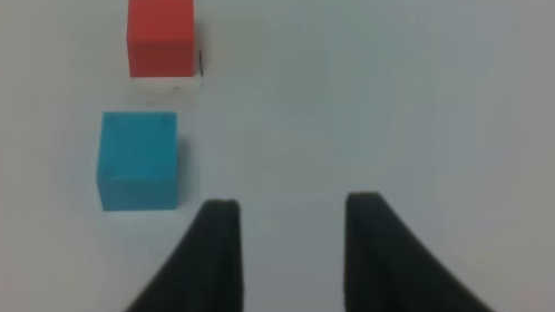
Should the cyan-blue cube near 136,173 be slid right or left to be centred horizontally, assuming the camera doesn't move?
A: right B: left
A
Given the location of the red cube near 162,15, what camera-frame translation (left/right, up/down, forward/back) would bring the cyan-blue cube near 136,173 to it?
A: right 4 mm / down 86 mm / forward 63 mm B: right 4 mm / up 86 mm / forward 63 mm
B
